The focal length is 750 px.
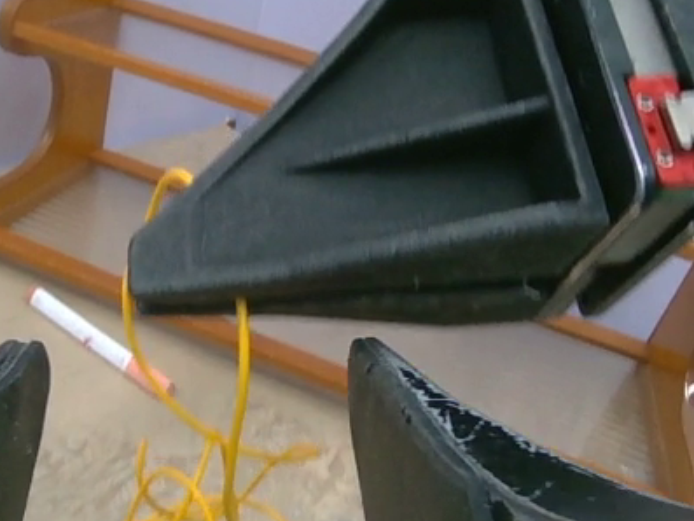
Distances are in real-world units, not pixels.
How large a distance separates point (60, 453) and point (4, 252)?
16.9 centimetres

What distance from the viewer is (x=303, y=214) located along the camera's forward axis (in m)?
0.137

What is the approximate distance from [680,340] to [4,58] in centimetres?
54.2

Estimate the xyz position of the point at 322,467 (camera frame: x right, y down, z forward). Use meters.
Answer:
(-0.015, 0.116, 0.428)

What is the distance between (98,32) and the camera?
0.543 meters

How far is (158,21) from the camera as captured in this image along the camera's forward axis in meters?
0.560

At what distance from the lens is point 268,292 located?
0.133 m

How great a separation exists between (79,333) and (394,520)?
0.381 metres

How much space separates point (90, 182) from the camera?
0.609 meters

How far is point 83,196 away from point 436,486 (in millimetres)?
551

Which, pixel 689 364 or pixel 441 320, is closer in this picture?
pixel 441 320

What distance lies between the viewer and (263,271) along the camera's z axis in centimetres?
13.2

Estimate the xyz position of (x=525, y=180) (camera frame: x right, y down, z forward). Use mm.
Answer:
(31, -14, 141)

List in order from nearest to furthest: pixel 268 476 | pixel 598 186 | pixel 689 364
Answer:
pixel 598 186, pixel 268 476, pixel 689 364

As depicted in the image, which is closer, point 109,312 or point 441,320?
point 441,320

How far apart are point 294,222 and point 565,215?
1.78 inches

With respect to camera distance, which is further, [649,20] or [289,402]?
[289,402]

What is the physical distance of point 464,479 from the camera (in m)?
0.084

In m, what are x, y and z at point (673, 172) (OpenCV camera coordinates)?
(0.048, -0.013, 0.119)

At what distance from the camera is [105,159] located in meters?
0.629

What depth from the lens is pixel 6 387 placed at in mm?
113

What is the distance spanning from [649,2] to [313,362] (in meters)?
0.358

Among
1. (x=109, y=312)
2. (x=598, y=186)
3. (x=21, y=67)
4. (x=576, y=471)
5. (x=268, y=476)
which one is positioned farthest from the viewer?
(x=21, y=67)
